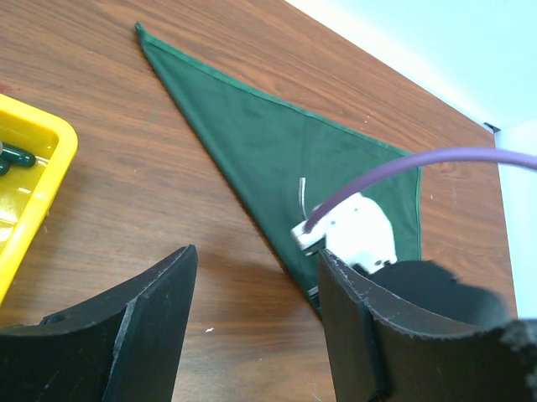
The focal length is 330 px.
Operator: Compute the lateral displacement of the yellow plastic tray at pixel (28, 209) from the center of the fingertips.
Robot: Left: 0.158 metres.
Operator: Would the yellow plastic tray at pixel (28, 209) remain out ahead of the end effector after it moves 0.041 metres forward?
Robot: Yes.
